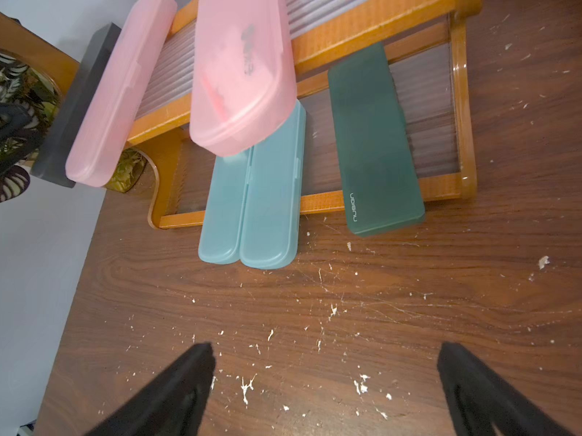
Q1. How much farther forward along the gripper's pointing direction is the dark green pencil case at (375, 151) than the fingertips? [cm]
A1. 17.7 centimeters or so.

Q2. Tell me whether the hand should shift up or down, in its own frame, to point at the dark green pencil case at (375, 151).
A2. It's up in the gripper's frame.

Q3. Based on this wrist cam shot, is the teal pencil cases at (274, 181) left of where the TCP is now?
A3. Yes

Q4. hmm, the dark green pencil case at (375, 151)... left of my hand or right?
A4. From what I can see, right.

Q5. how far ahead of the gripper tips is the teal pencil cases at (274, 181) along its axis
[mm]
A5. Around 228 millimeters forward.

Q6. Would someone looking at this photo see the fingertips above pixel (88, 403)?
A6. Yes.

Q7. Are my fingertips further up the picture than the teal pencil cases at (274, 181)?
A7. No.

